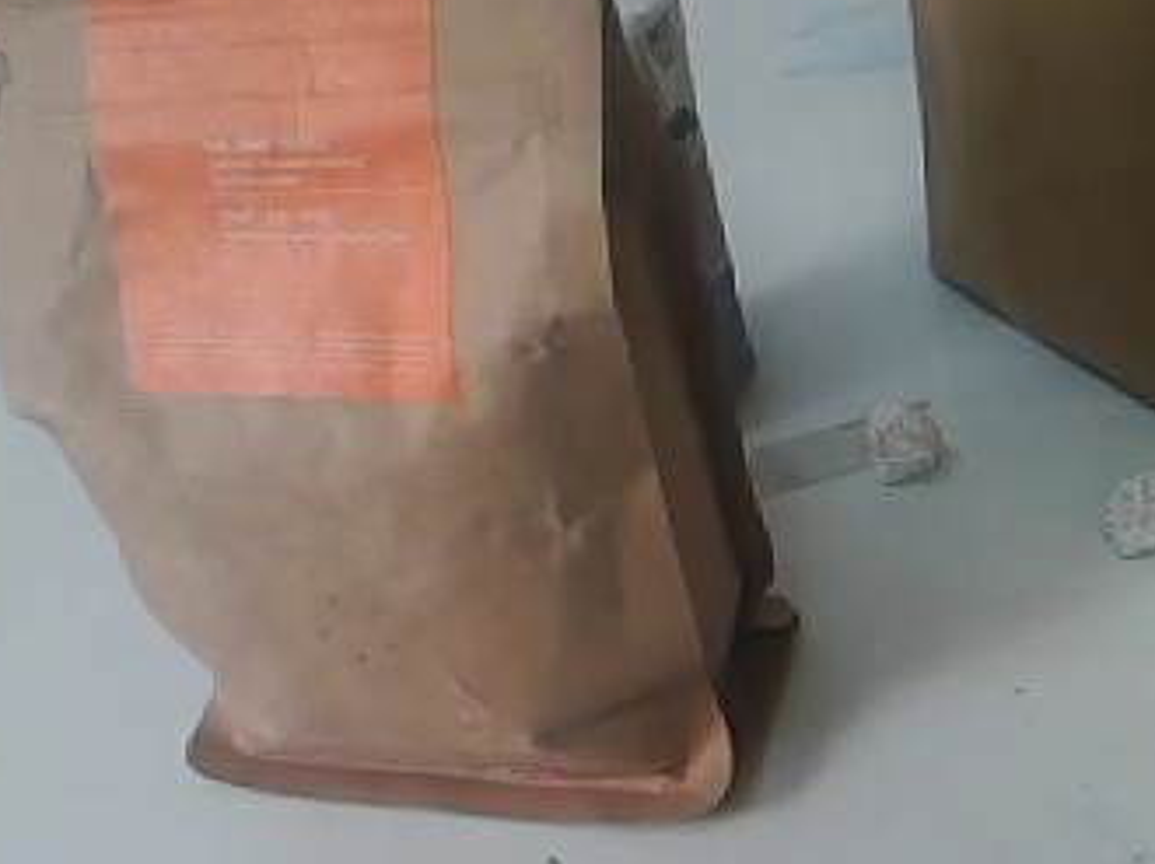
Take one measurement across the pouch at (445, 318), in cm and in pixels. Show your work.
Real size: about 11.4 cm
Edge pixels: (45, 424), (695, 253)
Size in pixels = sqrt((695 - 45)^2 + (424 - 253)^2) = 672 px
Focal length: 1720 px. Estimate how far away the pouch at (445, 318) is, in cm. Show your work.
Distance from the camera = focal length * real size / size in pixels = 1720 * 11.4 / 672 = 29.2 cm
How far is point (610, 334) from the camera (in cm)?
26.6
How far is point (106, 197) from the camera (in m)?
0.272
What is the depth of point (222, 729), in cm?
35.6
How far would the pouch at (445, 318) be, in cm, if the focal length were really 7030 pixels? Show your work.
Distance from the camera = focal length * real size / size in pixels = 7030 * 11.4 / 672 = 119.3 cm
